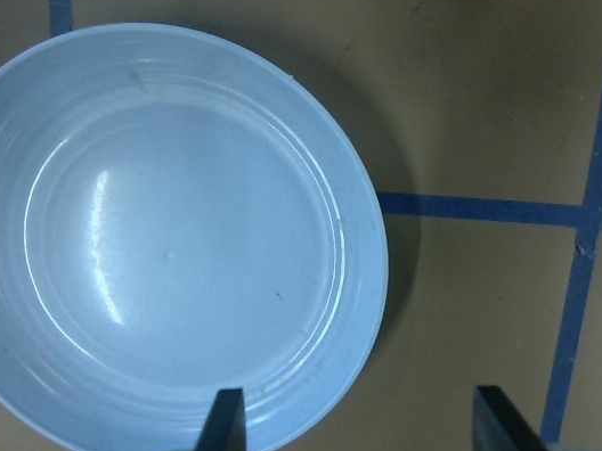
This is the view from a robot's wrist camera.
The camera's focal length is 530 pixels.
Query: For a student exercise: find the displacement, in the gripper frame, from the fingertips to the white plate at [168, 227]. Report lengths in mm. Count left and down and forward as positive.
Result: 81, -48, 86
